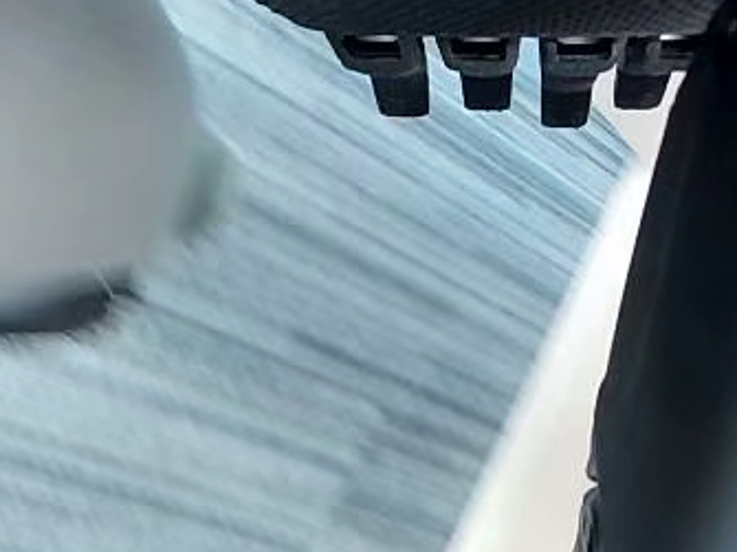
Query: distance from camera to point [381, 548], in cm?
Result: About 58.3cm
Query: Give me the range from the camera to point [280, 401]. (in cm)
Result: About 55.4cm
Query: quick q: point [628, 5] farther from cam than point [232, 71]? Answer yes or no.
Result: No
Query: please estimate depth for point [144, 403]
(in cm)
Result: About 52.8cm
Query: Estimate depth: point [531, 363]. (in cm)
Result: About 61.6cm
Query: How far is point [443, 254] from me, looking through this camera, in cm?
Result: About 58.5cm
